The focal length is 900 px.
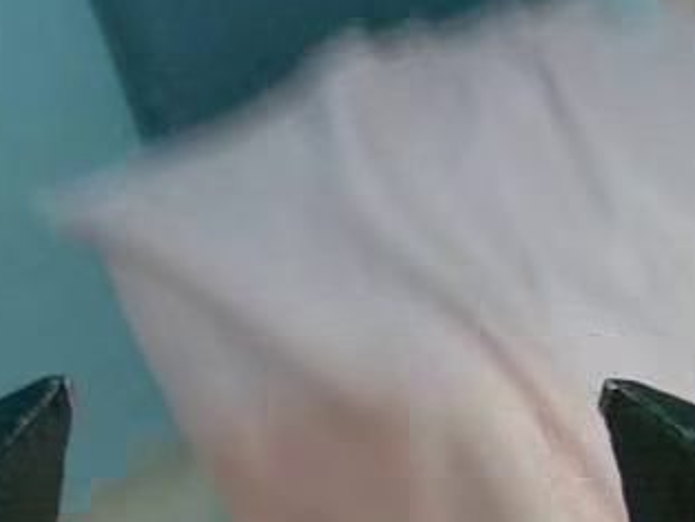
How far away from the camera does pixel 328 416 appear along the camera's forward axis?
30.7cm

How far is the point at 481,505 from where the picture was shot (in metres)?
0.262

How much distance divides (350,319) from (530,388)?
0.247ft

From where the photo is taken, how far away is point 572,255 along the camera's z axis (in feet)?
1.036

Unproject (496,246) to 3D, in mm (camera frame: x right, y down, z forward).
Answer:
(53, -5, 331)

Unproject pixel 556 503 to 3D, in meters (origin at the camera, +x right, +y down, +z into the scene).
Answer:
(0.058, 0.068, 0.254)

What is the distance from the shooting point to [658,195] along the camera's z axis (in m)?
0.325

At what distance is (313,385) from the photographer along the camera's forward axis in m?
0.318

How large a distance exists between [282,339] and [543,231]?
4.04 inches

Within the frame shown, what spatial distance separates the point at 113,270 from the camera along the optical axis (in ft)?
1.408

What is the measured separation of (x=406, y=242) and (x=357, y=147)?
78 mm

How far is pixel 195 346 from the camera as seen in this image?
37.4cm

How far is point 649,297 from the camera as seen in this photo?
0.961ft

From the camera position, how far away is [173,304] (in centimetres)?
39.2

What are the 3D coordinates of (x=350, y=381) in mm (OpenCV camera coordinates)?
(1, 42, 310)
